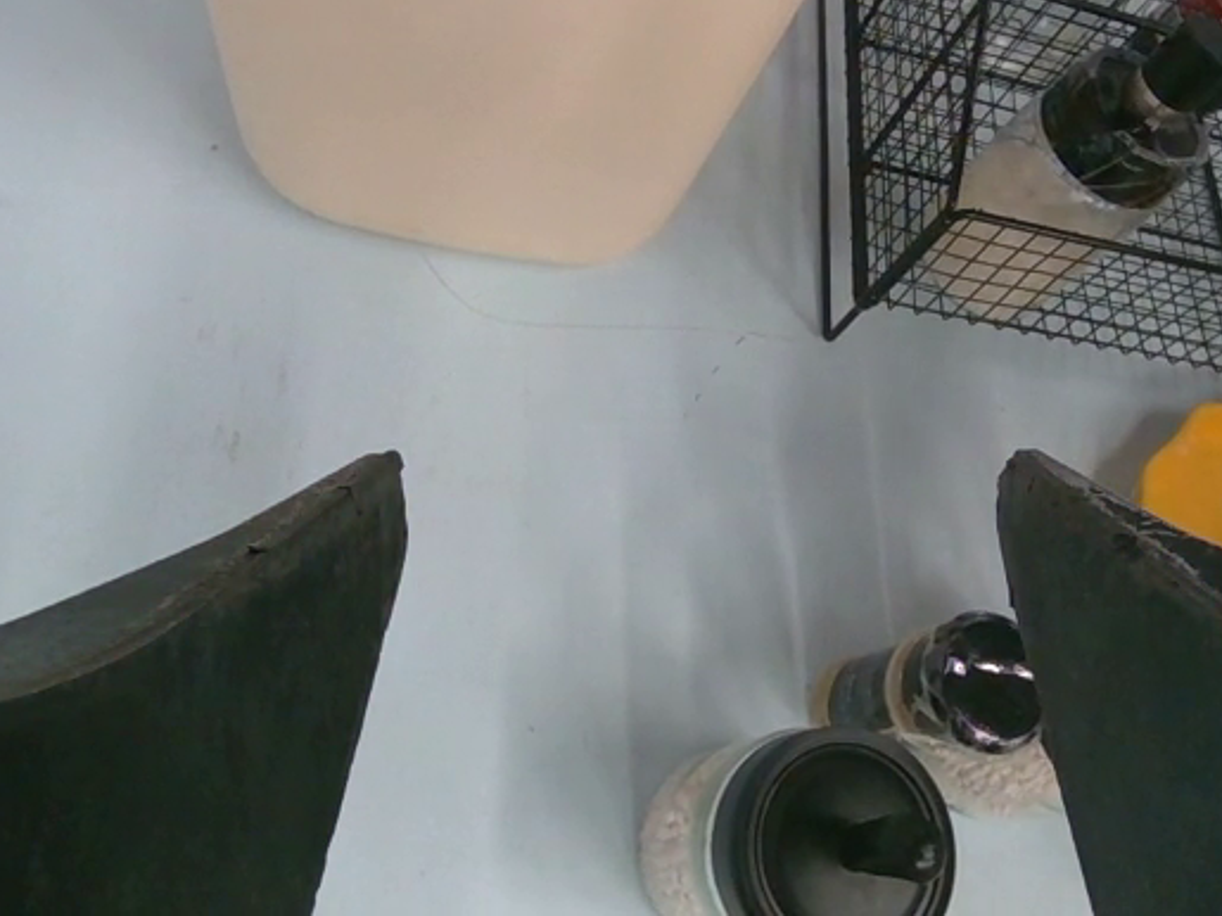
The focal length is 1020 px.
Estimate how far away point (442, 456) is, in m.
0.39
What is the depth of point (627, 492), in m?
0.40
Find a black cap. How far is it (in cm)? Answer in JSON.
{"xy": [831, 843], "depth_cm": 26.1}
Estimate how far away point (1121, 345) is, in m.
0.51
